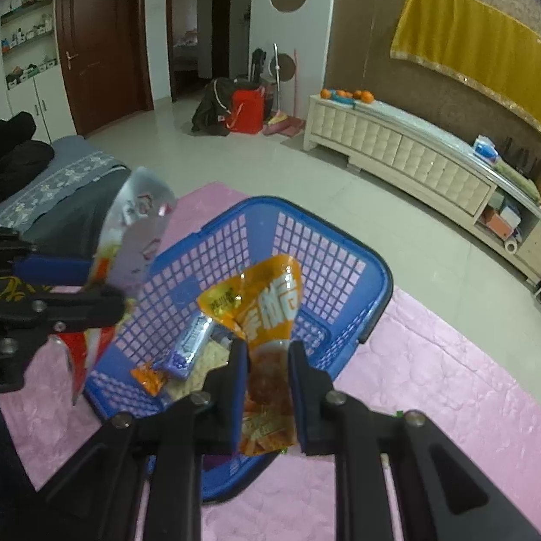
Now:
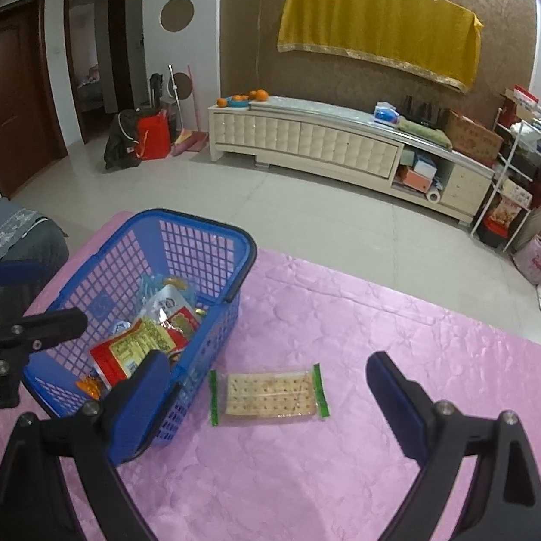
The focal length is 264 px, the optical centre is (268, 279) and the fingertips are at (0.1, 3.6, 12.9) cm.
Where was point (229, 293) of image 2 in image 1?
[364, 332]
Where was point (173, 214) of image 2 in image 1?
[300, 211]
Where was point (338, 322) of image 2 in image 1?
[425, 369]
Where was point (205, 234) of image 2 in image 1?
[334, 246]
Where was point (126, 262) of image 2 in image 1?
[227, 249]
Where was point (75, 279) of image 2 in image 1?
[165, 258]
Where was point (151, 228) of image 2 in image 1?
[266, 218]
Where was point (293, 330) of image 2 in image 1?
[383, 367]
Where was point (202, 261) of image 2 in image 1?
[317, 272]
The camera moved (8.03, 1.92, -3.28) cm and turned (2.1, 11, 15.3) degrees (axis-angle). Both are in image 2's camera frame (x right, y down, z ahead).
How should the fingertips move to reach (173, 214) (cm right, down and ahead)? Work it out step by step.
In image 1: (300, 211)
Lens distortion: too large to triangulate
Depth: about 30.2 cm
Right of the camera: about -11.6 cm
Down from the camera: about -8.0 cm
Offset = (right, down, depth) - fingertips = (-11.6, -8.0, 30.2) - (0.1, 3.6, 12.9) = (-11.7, -11.6, 17.3) cm
If I closed now, would that point be between the fingertips? no
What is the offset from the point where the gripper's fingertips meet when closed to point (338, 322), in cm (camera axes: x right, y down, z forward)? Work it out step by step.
In image 1: (425, 369)
Lens distortion: too large to triangulate
Depth: about 36.3 cm
Right of the camera: about 10.0 cm
Down from the camera: about 6.1 cm
Offset = (right, down, depth) - fingertips = (10.0, 6.1, 36.3) - (0.1, 3.6, 12.9) = (9.9, 2.5, 23.4) cm
If I closed now, would that point be between the fingertips? no
